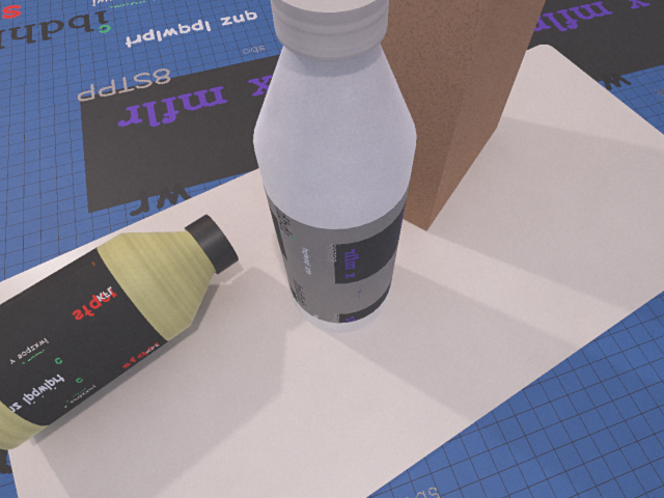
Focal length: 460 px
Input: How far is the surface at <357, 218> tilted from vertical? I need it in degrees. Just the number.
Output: 0
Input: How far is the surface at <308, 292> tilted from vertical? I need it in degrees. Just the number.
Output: 0
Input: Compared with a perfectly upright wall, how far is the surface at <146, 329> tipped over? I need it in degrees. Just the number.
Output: 21
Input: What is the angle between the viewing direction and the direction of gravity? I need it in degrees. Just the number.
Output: 30
